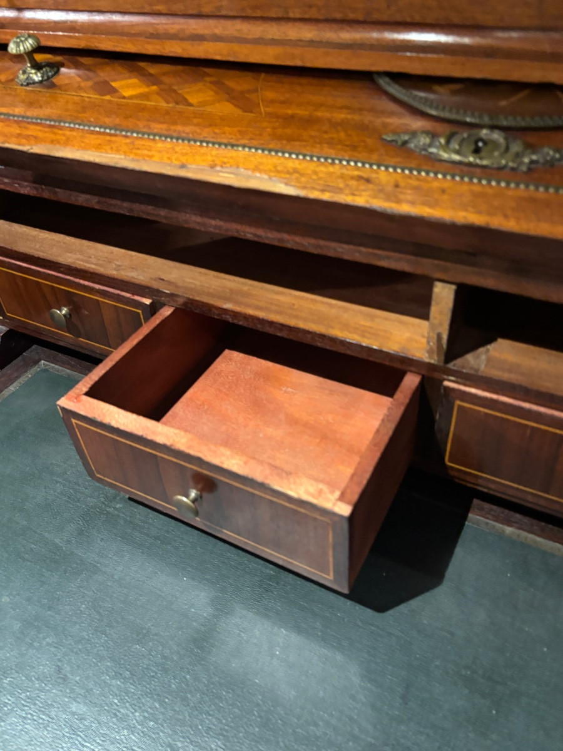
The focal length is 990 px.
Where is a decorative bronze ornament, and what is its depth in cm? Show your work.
Location: (32, 64)
Edge pixels: (17, 35), (42, 82)
Span in the image = sqrt((42 - 17)^2 + (82 - 35)^2) = 53 px
Actual span ≈ 4.3 cm
Depth = focal length * actual span / span in the image = 990 * 4.3 / 53 = 80.3 cm
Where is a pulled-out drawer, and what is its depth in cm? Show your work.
Location: (251, 437)
Edge pixels: (76, 386), (398, 482)
Span in the image = sqrt((398 - 76)^2 + (482 - 386)^2) = 336 px
Actual span ≈ 24.2 cm
Depth = focal length * actual span / span in the image = 990 * 24.2 / 336 = 71.3 cm
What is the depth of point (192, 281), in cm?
76.4
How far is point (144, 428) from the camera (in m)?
0.667
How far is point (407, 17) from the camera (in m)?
0.673
